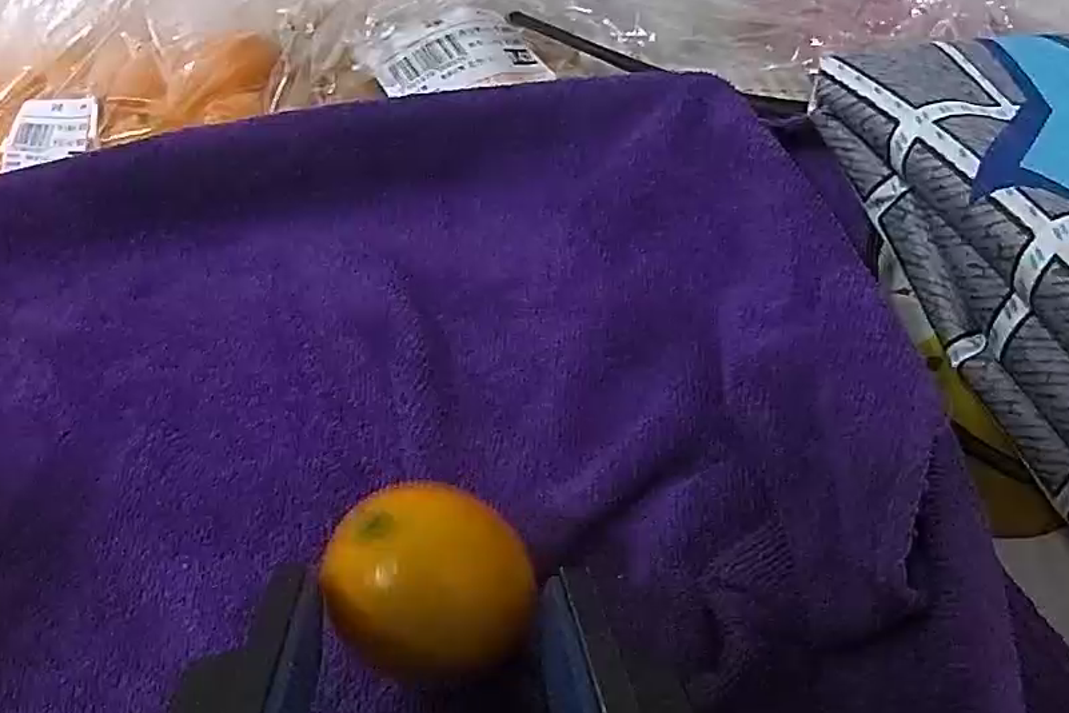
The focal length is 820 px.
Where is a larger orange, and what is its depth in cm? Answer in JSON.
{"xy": [426, 580], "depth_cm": 11.0}
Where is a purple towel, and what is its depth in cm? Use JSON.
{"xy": [40, 417], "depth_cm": 20.1}
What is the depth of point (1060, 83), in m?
0.164
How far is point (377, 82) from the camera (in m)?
0.246
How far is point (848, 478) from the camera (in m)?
0.118
